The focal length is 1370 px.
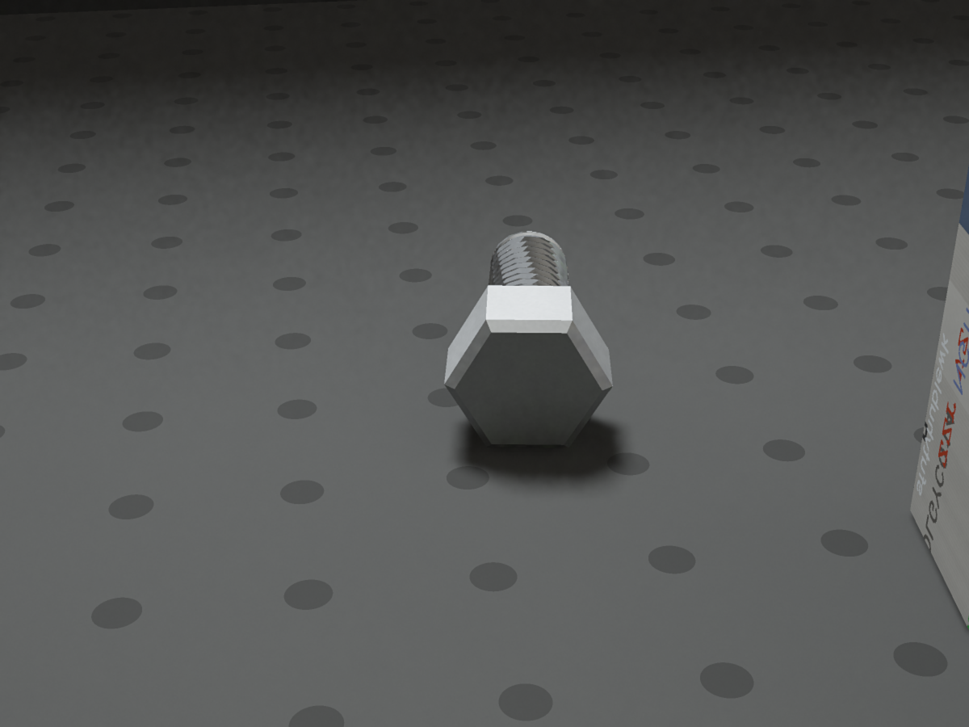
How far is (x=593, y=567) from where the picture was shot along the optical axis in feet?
0.687

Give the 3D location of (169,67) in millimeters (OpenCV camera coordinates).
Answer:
(-104, -97, 451)

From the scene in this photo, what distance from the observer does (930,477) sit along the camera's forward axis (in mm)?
211

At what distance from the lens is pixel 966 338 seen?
195 mm

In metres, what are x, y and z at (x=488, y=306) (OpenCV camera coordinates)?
(0.001, -0.010, 0.233)

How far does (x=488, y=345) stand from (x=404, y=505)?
30mm

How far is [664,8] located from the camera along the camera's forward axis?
518 mm

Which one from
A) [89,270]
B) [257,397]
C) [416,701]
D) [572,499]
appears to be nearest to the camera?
[416,701]

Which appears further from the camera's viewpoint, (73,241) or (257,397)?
(73,241)

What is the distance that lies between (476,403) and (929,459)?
0.243 feet

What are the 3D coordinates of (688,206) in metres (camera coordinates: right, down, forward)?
(0.051, -0.039, 0.340)

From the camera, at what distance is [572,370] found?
231 mm

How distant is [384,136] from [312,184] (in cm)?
4.1

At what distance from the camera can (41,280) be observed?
0.303 meters

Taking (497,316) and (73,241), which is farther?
(73,241)

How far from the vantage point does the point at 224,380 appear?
262mm

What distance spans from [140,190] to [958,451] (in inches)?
8.93

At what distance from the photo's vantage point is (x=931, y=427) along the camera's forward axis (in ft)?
0.690

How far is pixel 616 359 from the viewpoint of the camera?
26.9 cm

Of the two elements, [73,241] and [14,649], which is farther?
[73,241]

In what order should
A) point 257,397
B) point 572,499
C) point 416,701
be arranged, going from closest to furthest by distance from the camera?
1. point 416,701
2. point 572,499
3. point 257,397

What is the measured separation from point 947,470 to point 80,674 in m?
0.128
